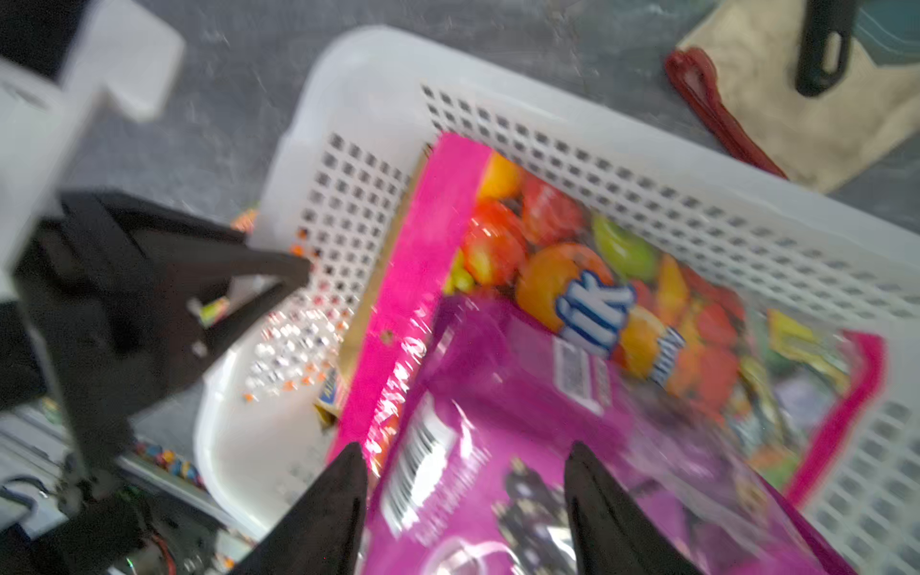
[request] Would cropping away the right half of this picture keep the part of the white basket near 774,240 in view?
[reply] No
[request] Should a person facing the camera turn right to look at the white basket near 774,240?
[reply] No
